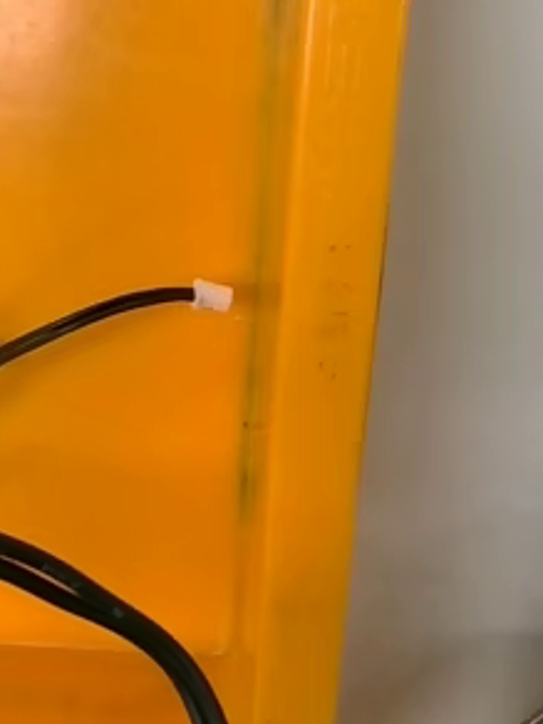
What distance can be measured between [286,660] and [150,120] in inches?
4.71

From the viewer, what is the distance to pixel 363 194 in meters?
0.16

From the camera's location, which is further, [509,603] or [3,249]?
[509,603]

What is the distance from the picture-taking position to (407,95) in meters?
0.22

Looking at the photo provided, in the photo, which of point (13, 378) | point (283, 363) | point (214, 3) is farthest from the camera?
point (13, 378)

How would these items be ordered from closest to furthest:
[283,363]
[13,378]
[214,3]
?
[283,363] → [214,3] → [13,378]

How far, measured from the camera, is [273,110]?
0.22 meters

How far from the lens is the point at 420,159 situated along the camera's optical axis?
22.5 centimetres

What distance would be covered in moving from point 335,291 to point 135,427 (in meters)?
0.09

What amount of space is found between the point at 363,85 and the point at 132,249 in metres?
0.09

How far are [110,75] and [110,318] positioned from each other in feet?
0.18

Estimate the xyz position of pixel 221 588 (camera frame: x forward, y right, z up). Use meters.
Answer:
(0.252, -0.013, -0.060)

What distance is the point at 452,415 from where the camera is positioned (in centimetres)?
24.0

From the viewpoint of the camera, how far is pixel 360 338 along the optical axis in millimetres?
166

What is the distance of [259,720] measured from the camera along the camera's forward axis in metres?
0.19

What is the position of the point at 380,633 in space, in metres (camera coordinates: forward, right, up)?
(0.257, 0.029, -0.073)

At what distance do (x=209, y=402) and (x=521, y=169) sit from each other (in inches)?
3.57

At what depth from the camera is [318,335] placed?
166 millimetres

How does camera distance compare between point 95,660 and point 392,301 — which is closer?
point 392,301

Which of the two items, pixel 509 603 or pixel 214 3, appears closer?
pixel 214 3

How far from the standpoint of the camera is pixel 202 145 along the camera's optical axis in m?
0.22

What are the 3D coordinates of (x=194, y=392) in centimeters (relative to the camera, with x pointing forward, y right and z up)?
(23.7, -1.8, -0.8)

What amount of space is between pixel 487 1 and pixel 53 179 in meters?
0.10
